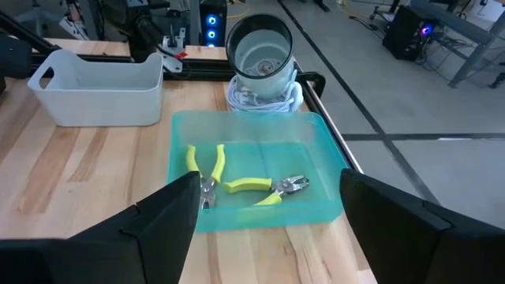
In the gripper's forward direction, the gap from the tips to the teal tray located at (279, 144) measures 354 mm.
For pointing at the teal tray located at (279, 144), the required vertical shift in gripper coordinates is down.
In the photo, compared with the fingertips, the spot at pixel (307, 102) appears higher.
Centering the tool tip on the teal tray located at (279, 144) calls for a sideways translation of 43 mm to the right.
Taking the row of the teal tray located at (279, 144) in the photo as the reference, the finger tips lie below it.
